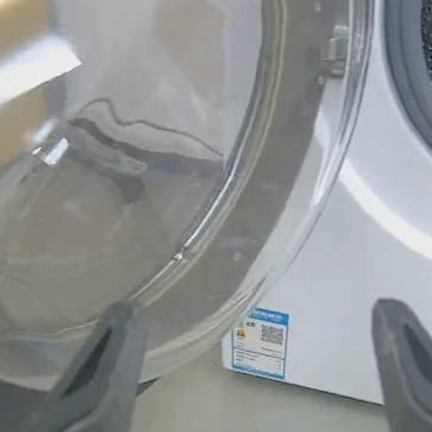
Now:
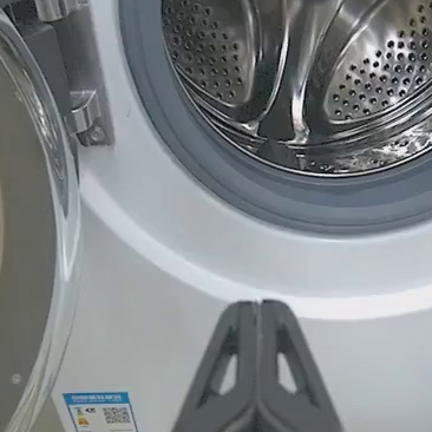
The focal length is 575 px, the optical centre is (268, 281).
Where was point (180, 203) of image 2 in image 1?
[392, 145]
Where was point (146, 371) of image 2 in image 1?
[314, 298]
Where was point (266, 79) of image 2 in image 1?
out of view
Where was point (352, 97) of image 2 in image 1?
out of view
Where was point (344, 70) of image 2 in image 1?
out of view
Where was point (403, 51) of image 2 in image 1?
out of view
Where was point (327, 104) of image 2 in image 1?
out of view
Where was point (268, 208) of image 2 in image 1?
out of view
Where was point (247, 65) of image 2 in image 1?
out of view
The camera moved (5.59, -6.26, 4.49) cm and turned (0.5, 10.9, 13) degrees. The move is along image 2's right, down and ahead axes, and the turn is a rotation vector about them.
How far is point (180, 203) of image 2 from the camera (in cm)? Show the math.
Match in image 1: (392, 145)
Lens distortion: small
Without the rotation = (392, 145) rotated by (-0.5, -10.9, -13) degrees = (249, 141)
Parallax in x = 249 - 180 = 69 px
Pixels from centre = 249 - 268 = -19 px
Depth = (focal length * move right - pixels from centre * move ahead) / parallax = (575 * 5.59 - (-19) * 4.49) / 69 = (3214.25 - (-85.31)) / 69 = 3299.56 / 69 = 47.8 cm
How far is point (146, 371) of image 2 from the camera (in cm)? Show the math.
Match in image 1: (314, 298)
Lens distortion: small
Without the rotation = (314, 298) rotated by (-0.5, -10.9, -13) degrees = (208, 305)
Parallax in y = 305 - 371 = -66 px
Pixels from centre = 305 - 281 = 24 px
Depth = (focal length * move down - pixels from centre * move ahead) / parallax = (575 * (-6.26) - 24 * 4.49) / (-66) = (-3599.5 - 107.76) / (-66) = -3707.26 / (-66) = 56.2 cm
